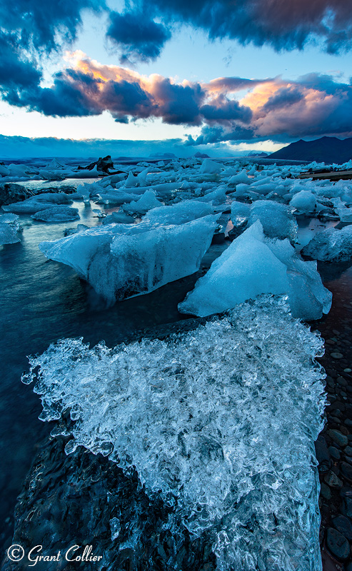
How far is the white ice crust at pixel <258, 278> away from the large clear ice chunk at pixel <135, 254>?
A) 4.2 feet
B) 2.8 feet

B

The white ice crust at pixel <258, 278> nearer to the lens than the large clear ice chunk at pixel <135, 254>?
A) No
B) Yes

B

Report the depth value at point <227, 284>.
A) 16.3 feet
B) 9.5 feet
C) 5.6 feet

C

